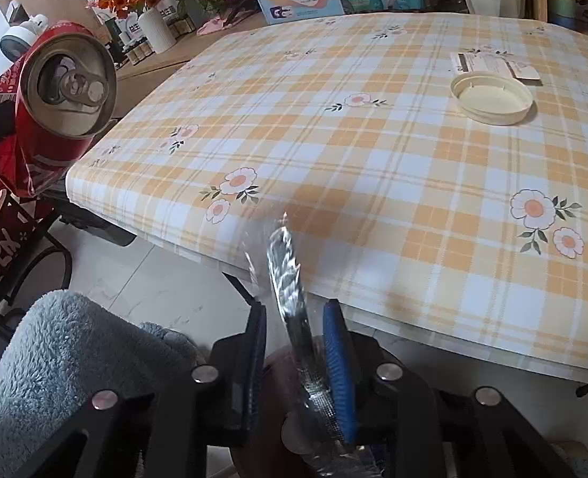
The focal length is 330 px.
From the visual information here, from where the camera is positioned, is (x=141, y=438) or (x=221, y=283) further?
(x=221, y=283)

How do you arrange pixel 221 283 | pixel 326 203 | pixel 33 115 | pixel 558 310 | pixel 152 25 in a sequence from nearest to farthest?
pixel 33 115 < pixel 558 310 < pixel 326 203 < pixel 221 283 < pixel 152 25

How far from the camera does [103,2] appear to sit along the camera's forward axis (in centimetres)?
89.2

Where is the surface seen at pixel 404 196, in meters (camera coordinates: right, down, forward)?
(0.087, -0.034, 0.247)

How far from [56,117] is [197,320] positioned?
807mm

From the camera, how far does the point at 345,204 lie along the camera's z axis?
0.856ft

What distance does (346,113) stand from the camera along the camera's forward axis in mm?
339

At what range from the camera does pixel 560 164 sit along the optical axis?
21.1 centimetres

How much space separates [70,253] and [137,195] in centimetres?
125.3

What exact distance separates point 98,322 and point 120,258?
0.862 meters

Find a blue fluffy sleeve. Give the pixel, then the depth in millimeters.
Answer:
(68, 359), 290 millimeters

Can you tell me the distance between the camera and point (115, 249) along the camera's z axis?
1172 millimetres

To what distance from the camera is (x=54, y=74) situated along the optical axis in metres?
0.102

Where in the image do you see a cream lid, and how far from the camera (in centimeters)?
(491, 97), 28.5 centimeters

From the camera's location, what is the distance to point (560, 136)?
22.7 cm

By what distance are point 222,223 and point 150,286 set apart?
814 millimetres

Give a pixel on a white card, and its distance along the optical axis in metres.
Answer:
(494, 64), 0.301 metres

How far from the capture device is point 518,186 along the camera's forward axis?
0.707 feet

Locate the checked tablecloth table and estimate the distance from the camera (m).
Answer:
[398,189], 0.253 m

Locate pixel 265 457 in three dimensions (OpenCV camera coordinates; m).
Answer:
(-0.045, 0.342, 0.430)

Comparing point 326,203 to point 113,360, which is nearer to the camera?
point 326,203
